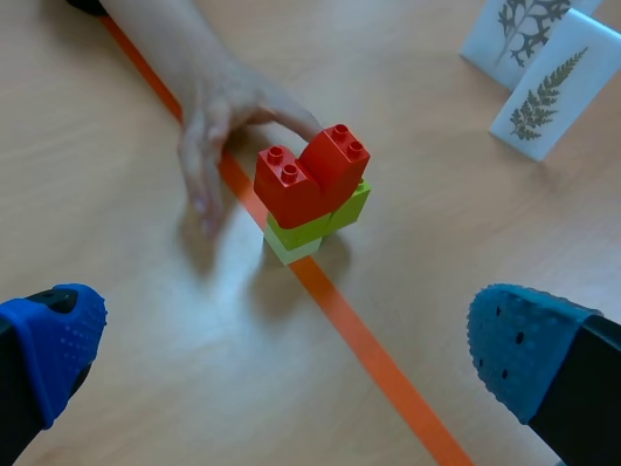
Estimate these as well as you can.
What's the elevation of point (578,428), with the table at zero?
0.218 meters.
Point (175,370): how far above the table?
0.000 meters.
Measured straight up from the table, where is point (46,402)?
0.205 meters.
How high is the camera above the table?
0.299 meters.
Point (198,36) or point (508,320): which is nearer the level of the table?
Point (198,36).
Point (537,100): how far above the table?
0.048 meters.
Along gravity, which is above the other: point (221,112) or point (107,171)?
Point (221,112).
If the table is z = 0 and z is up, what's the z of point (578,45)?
0.097 meters.
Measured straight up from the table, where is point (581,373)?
0.225 meters.
